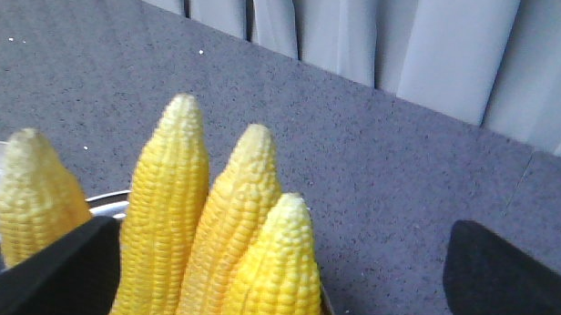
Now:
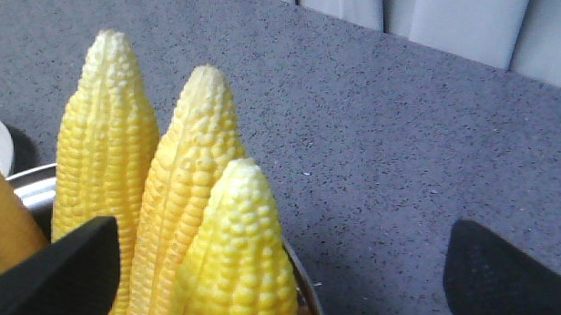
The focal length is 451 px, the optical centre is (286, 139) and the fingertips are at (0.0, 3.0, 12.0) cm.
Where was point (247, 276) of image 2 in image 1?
[291, 274]
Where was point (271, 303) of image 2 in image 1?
[306, 294]
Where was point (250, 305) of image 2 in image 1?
[293, 294]
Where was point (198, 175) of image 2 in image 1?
[248, 204]
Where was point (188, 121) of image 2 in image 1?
[243, 164]
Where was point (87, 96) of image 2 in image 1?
[164, 142]
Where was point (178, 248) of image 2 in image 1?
[229, 259]
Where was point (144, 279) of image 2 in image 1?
[198, 284]
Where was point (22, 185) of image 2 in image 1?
[94, 206]
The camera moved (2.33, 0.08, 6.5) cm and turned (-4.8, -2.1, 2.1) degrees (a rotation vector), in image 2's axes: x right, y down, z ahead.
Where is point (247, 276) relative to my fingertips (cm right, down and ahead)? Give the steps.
Match in image 1: (291, 274)
Lens distortion: small
Without the rotation = (291, 274) rotated by (4.8, 2.1, -2.1) degrees = (311, 233)
Parallax in x = 311 - 247 = 64 px
Pixels from centre = 311 - 286 = 25 px
Depth = (focal length × move right - pixels from centre × move ahead) / parallax = (451 × 2.33 - 25 × 6.5) / 64 = (1050.83 - 162.5) / 64 = 888.33 / 64 = 13.9 cm
Right of the camera = (x - centre x) × depth / focal length = (247 - 286) × 13.9 / 451 = -1.2 cm
Down from the camera = (y - centre y) × depth / focal length = (276 - 139) × 13.9 / 451 = 4.2 cm
From the fingertips = (right, down, depth) - fingertips = (-1.2, 4.2, 13.9) - (0.0, 3.0, 12.0) = (-1.2, 1.2, 1.9) cm
Between the fingers? no
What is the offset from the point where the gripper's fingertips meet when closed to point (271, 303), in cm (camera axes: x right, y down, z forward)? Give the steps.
Match in image 1: (306, 294)
Lens distortion: small
Without the rotation = (306, 294) rotated by (4.8, 2.1, -2.1) degrees = (327, 252)
Parallax in x = 327 - 271 = 56 px
Pixels from centre = 327 - 286 = 41 px
Depth = (focal length × move right - pixels from centre × move ahead) / parallax = (451 × 2.33 - 41 × 6.5) / 56 = (1050.83 - 266.5) / 56 = 784.33 / 56 = 14.0 cm
Right of the camera = (x - centre x) × depth / focal length = (271 - 286) × 14.0 / 451 = -0.5 cm
Down from the camera = (y - centre y) × depth / focal length = (303 - 139) × 14.0 / 451 = 5.1 cm
From the fingertips = (right, down, depth) - fingertips = (-0.5, 5.1, 14.0) - (0.0, 3.0, 12.0) = (-0.5, 2.1, 2.0) cm
Between the fingers? no
